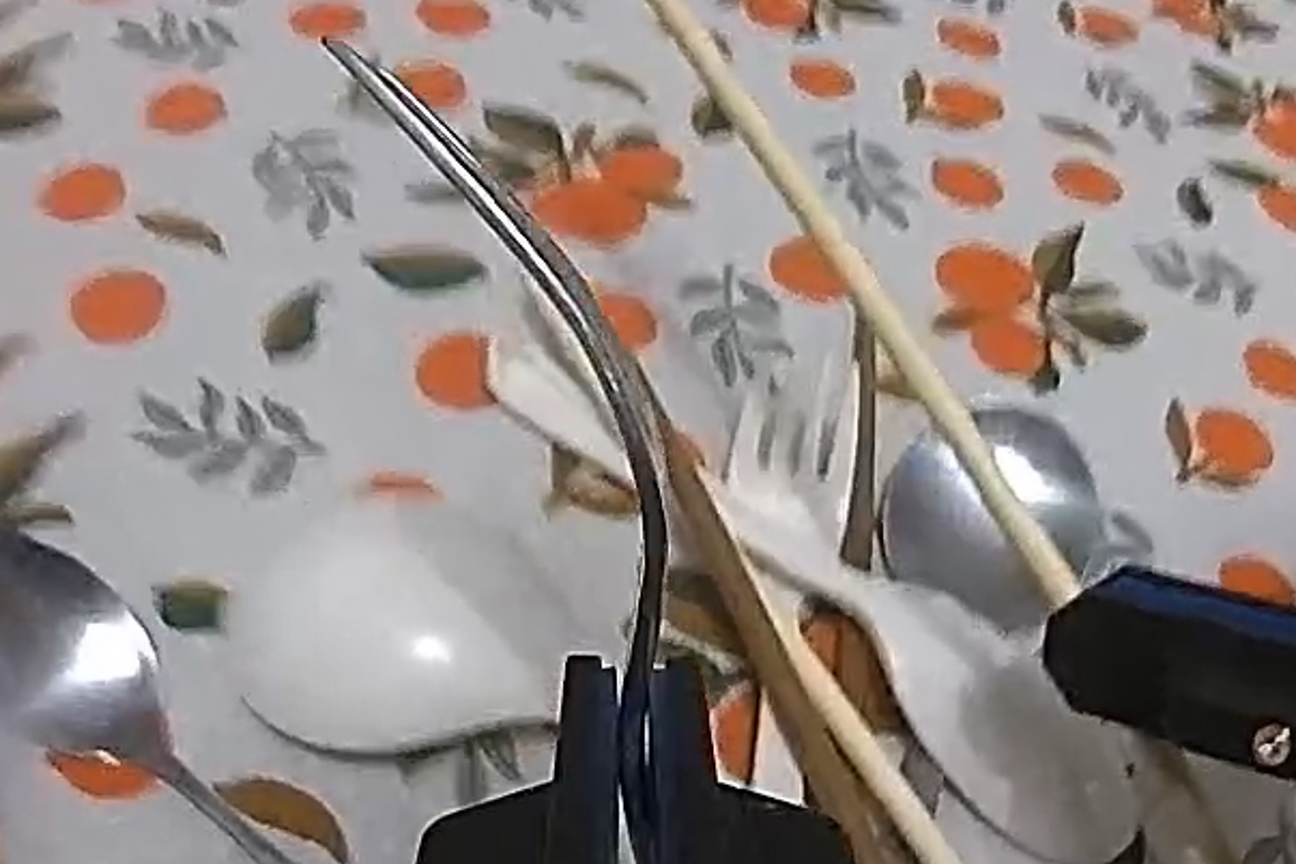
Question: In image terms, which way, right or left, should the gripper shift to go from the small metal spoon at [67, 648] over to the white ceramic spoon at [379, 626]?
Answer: Right.

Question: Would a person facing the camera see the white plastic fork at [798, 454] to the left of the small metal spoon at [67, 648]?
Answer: Yes.

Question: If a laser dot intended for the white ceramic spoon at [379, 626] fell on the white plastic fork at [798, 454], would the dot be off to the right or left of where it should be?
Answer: Right.

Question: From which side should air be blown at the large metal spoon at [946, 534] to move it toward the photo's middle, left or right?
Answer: Right.

